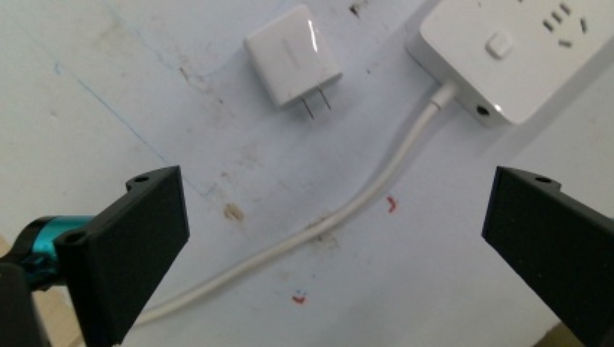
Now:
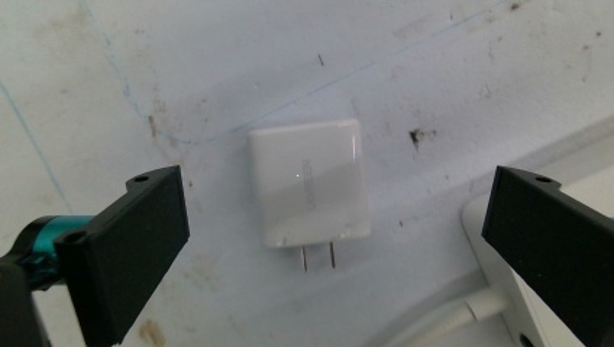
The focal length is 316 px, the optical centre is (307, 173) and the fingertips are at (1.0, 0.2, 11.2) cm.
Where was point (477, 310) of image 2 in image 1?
[438, 101]
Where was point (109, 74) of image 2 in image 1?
[146, 52]
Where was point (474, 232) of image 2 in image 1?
[417, 53]
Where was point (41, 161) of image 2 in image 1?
[124, 124]
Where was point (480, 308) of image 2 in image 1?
[440, 99]
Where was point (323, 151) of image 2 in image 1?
[291, 29]
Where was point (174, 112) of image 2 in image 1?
[194, 59]
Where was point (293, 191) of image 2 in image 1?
[282, 62]
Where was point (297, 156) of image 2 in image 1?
[277, 39]
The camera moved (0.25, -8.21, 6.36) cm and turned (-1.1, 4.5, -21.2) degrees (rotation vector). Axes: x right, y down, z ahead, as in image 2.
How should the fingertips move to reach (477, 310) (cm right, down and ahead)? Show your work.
Same point in image 1: (438, 101)
Lens distortion: small
Without the rotation = (438, 101) rotated by (1.1, -4.5, 21.2) degrees = (428, 144)
Parallax in y = 144 - 310 = -166 px
Pixels from centre = 144 - 173 = -29 px
Depth = (focal length * move down - pixels from centre * move ahead) / parallax = (316 * (-8.21) - (-29) * 6.36) / (-166) = (-2594.36 - (-184.44)) / (-166) = -2409.92 / (-166) = 14.5 cm
Right of the camera ≈ 7.9 cm
Down from the camera ≈ 6.4 cm
From the fingertips = (right, down, depth) - fingertips = (7.9, 6.4, 14.5) - (1.0, 0.2, 11.2) = (6.9, 6.2, 3.3) cm
Between the fingers? no
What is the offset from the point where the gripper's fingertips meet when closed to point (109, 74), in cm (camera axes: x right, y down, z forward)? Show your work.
Same point in image 1: (146, 52)
Lens distortion: small
Without the rotation = (146, 52) rotated by (1.1, -4.5, 21.2) degrees = (172, -17)
Parallax in y = -17 - 74 = -91 px
Pixels from centre = -17 - 173 = -190 px
Depth = (focal length * move down - pixels from centre * move ahead) / parallax = (316 * (-8.21) - (-190) * 6.36) / (-91) = (-2594.36 - (-1208.4)) / (-91) = -1385.96 / (-91) = 15.2 cm
Right of the camera = (x - centre x) * depth / focal length = (109 - 307) * 15.2 / 316 = -9.5 cm
Down from the camera = (y - centre y) * depth / focal length = (74 - 173) * 15.2 / 316 = -4.8 cm
From the fingertips = (right, down, depth) - fingertips = (-9.5, -4.8, 15.2) - (1.0, 0.2, 11.2) = (-10.5, -5.0, 4.0) cm
Between the fingers? no
